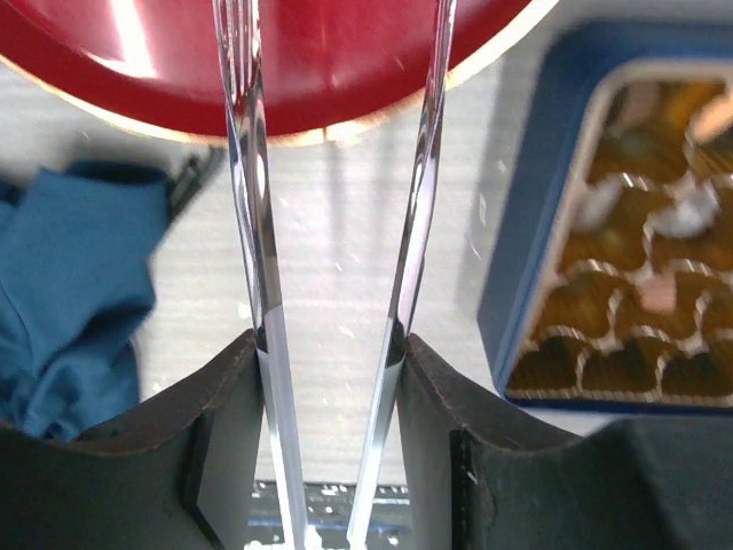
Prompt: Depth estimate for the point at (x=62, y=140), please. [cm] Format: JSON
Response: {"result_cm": 24.1}

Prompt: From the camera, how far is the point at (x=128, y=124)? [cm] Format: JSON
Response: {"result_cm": 20.9}

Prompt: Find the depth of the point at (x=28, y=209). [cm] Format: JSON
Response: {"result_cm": 23.0}

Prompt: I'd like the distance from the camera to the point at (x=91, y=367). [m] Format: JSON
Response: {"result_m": 0.287}

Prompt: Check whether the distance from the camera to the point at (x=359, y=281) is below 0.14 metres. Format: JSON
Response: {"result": false}

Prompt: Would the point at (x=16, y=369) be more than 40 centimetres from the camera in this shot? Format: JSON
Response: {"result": false}

